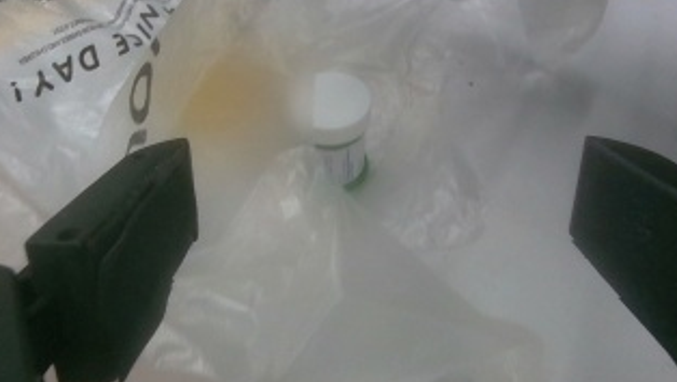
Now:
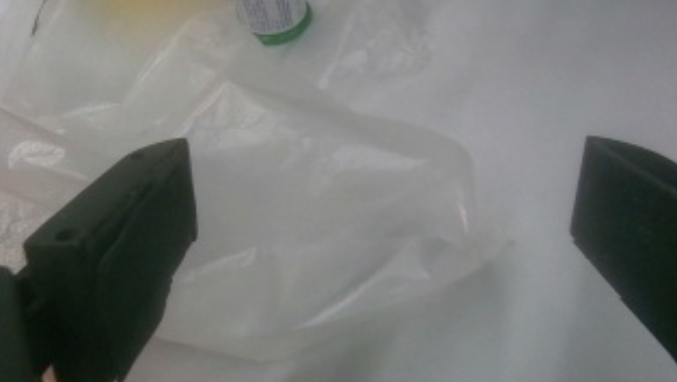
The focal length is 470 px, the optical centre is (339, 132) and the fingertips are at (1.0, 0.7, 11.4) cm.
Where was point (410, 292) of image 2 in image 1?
out of view
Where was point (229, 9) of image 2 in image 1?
[299, 150]
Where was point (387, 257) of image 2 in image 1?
out of view
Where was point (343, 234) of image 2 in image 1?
out of view
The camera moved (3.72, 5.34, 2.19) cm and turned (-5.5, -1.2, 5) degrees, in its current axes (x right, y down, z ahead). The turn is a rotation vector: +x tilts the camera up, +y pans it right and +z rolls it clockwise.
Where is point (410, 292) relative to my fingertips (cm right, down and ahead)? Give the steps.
Same point in image 1: out of view, so can't triangulate
Estimated depth ≈ 16.2 cm
Right of the camera = (x − centre x) × depth / focal length = (410 − 339) × 16.2 / 470 = 2.4 cm
Down from the camera = (y − centre y) × depth / focal length = (292 − 132) × 16.2 / 470 = 5.5 cm
Offset = (right, down, depth) − fingertips = (2.4, 5.5, 16.2) − (1.0, 0.7, 11.4) = (1.4, 4.8, 4.8) cm
Between the fingers? no
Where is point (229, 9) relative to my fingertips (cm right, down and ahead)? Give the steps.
Same point in image 1: (299, 150)
Lens distortion: small
With the camera's turn undone = (299, 150) rotated by (5.5, 1.2, -5) degrees = (309, 108)
Disparity in y = 108 − 9 = 99 px
Pixels from centre = 108 − 132 = -24 px
Depth = (focal length × move down − pixels from centre × move ahead) / disparity = (470 × 5.34 − (-24) × 2.19) / 99 = (2509.8 − (-52.56)) / 99 = 2562.36 / 99 = 25.9 cm
Right of the camera = (x − centre x) × depth / focal length = (229 − 339) × 25.9 / 470 = -6.1 cm
Down from the camera = (y − centre y) × depth / focal length = (9 − 132) × 25.9 / 470 = -6.8 cm
Offset = (right, down, depth) − fingertips = (-6.1, -6.8, 25.9) − (1.0, 0.7, 11.4) = (-7.1, -7.5, 14.5) cm
Between the fingers? no
